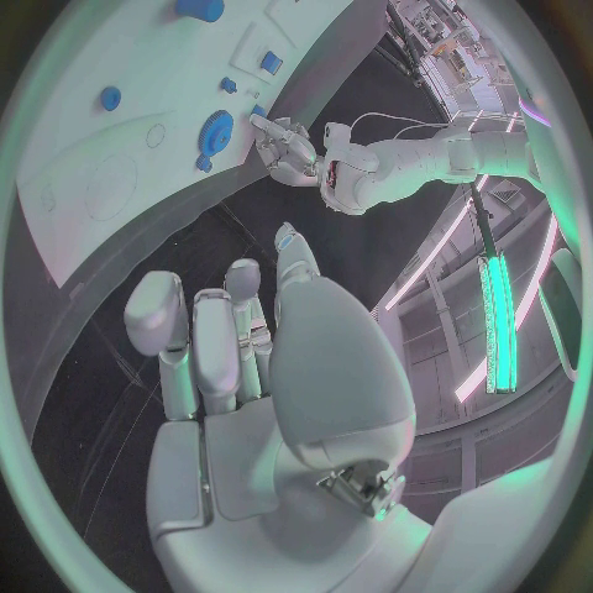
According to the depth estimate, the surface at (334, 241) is 110.5 cm from the camera.
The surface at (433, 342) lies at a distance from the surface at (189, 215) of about 316.8 cm.
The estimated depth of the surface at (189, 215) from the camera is 29.6 cm.
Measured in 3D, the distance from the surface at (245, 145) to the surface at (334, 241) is 90.6 cm.
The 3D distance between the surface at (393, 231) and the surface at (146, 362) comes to 156.4 cm.
